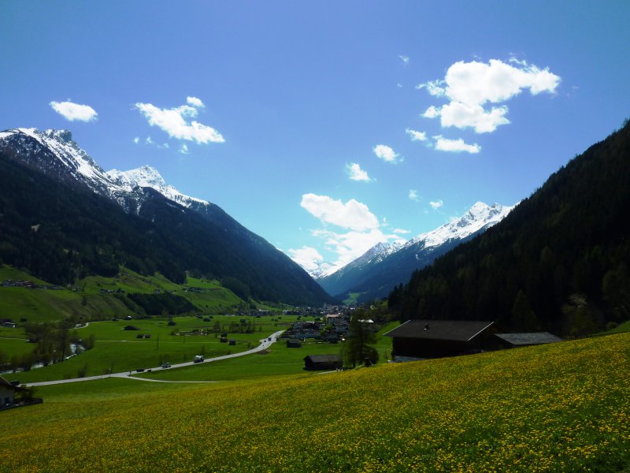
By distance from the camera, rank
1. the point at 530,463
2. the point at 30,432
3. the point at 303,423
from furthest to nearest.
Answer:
the point at 30,432
the point at 303,423
the point at 530,463

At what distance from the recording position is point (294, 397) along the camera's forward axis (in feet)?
134

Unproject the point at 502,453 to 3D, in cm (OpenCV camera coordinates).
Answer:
(823, 954, 1670)

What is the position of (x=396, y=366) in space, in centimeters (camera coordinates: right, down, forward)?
(1227, 1951, 5719)

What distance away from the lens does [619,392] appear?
21.4m

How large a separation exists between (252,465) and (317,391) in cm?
2115

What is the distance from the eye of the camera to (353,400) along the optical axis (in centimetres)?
3400

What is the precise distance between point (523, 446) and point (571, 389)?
31.6 feet

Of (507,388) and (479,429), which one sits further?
(507,388)

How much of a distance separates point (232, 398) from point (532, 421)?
36.1 meters

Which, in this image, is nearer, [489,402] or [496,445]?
[496,445]

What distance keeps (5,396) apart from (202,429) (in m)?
61.7

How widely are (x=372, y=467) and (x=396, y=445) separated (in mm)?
2669

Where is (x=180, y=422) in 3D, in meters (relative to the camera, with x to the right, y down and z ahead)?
(-13.08, 18.15, 37.00)

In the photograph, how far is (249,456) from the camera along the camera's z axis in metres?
23.5

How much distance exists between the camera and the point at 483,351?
74.1 meters

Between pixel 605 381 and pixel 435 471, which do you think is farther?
pixel 605 381

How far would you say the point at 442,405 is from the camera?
87.2ft

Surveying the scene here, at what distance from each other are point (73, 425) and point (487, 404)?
150ft

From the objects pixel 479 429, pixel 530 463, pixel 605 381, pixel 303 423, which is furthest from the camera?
pixel 303 423

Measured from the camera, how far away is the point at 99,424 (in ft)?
140

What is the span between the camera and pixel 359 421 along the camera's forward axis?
86.8 feet

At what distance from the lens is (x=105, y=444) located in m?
32.8
